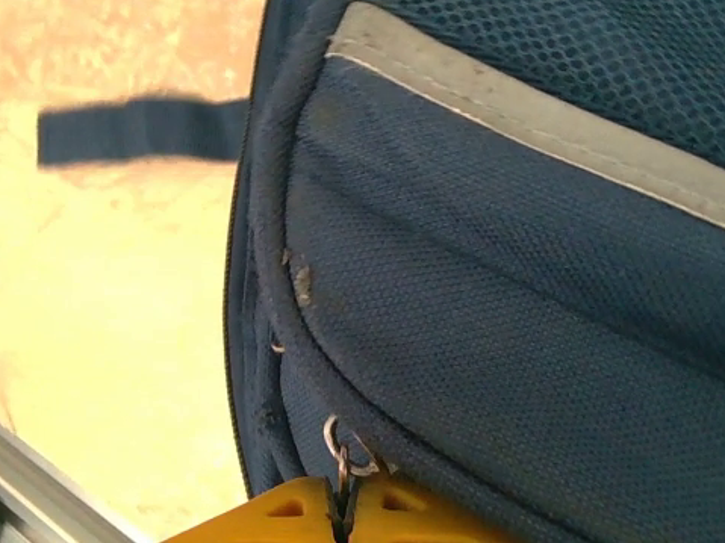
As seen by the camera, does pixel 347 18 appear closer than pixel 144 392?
Yes

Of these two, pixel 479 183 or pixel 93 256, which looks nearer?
pixel 479 183

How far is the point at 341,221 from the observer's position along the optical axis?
3.79 inches

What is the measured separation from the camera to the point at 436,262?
0.299 feet

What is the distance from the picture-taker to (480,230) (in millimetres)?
90

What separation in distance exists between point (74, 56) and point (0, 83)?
0.162 feet

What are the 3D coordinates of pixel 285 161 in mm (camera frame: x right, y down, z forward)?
(-13, -19, 102)

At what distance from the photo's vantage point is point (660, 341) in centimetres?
8.5

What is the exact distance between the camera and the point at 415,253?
9.2 cm

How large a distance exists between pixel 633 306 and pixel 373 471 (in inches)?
1.76

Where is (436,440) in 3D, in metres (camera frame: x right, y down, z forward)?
(0.011, 0.024, 0.083)

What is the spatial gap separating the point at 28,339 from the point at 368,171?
241 mm

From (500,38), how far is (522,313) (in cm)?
4.3

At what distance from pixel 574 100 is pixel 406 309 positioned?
0.040 metres

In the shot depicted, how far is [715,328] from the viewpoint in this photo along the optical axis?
0.083m

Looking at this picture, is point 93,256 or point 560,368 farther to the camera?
point 93,256

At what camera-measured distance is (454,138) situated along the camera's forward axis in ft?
0.299

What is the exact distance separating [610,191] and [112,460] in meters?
0.242

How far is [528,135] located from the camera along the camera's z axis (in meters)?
0.090

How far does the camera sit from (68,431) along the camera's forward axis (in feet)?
0.864

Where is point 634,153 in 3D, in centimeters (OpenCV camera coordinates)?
(3.9, -1.7, 8.7)
